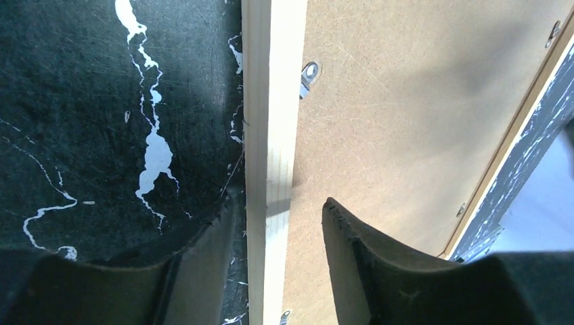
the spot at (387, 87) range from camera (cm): 16.0
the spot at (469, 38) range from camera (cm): 18.3
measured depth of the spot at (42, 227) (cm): 10.4
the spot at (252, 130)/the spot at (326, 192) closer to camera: spot at (252, 130)
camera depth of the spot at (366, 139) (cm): 17.5
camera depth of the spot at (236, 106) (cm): 12.4
